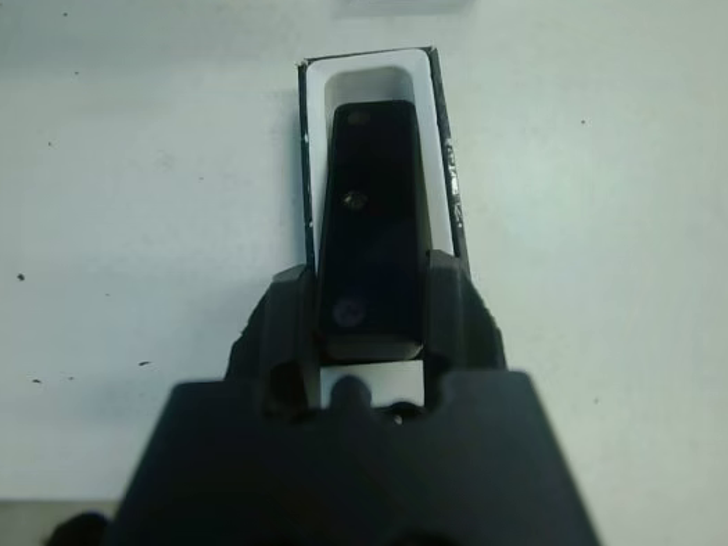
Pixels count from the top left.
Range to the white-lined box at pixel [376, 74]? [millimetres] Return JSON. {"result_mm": 142}
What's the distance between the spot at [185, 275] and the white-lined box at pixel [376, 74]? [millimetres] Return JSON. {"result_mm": 98}
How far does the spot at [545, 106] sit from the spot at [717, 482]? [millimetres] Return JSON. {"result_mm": 146}
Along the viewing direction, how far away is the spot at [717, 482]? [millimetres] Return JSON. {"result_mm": 129}
